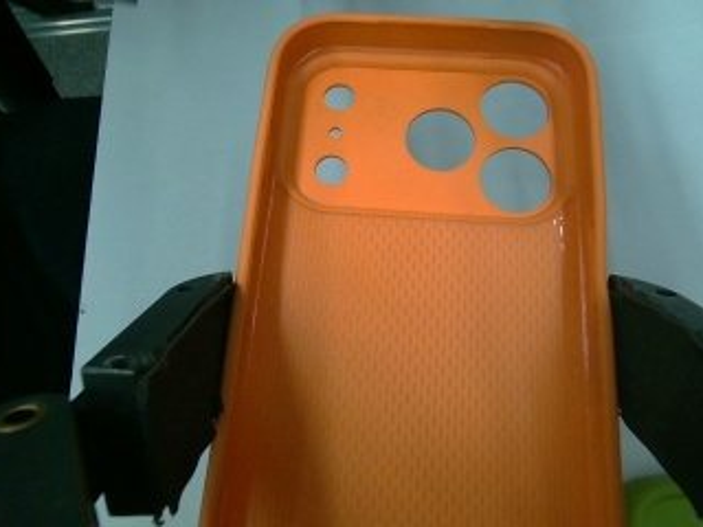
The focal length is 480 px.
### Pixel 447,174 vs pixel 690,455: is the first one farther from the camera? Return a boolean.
True

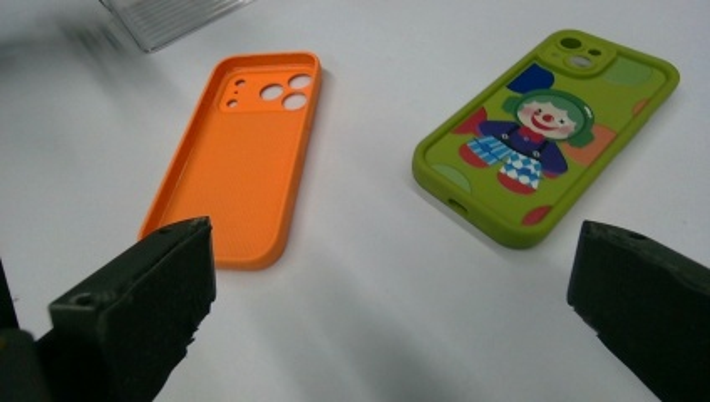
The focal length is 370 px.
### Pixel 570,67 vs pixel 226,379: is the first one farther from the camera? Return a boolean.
True

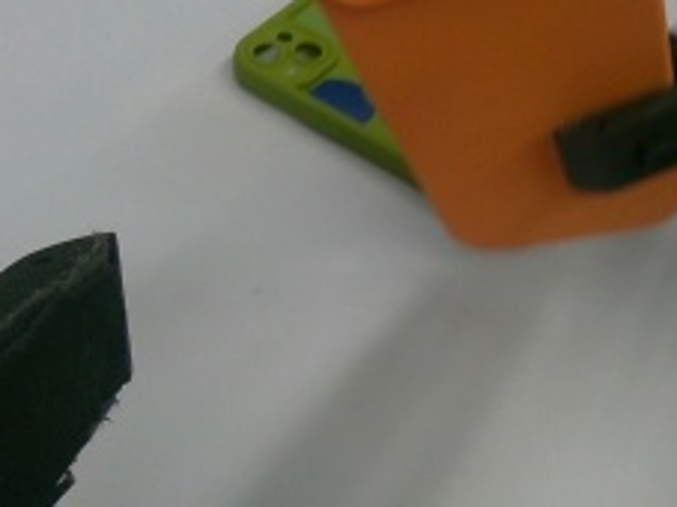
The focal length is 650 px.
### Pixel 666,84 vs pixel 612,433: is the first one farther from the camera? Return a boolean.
False

